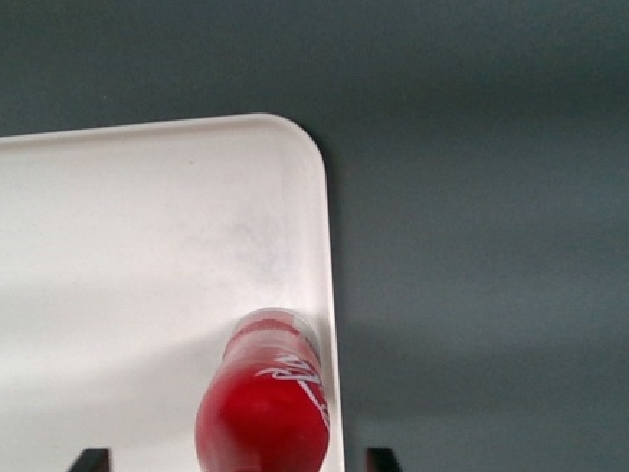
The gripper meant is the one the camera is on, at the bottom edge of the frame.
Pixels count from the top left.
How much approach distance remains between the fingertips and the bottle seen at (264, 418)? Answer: ~3.1 centimeters
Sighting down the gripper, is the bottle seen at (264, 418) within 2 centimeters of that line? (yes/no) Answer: yes
